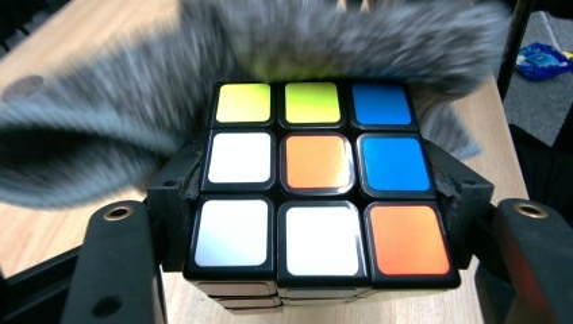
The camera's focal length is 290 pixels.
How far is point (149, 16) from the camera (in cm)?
42.4
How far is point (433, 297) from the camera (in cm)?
16.6
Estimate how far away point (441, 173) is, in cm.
8.1
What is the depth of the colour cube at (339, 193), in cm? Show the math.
Physical size ≈ 6.2 cm
Edge pixels: (197, 199), (433, 190)
Apparent size = √((433 - 197)² + (199 - 190)²) = 236 px
Depth = focal length × physical size / apparent size = 290 × 6.2 / 236 = 7.6 cm
